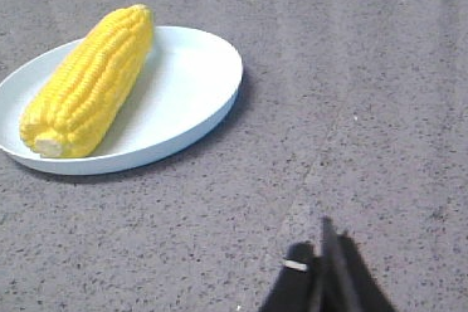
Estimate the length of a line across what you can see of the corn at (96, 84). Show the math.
Actual size ≈ 4.9 cm
Opposite edges: (65, 59), (121, 104)
Size in pixels = √((121 - 65)² + (104 - 59)²) = 72 px
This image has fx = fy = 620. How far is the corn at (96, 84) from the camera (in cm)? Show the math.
Distance from the camera = focal length · actual size / size in pixels = 620 · 4.9 / 72 = 42.2 cm
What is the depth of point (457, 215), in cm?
34.8
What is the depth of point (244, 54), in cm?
52.7
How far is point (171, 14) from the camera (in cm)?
60.8
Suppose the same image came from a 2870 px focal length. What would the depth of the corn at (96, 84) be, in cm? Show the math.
Distance from the camera = focal length · actual size / size in pixels = 2870 · 4.9 / 72 = 195.3 cm
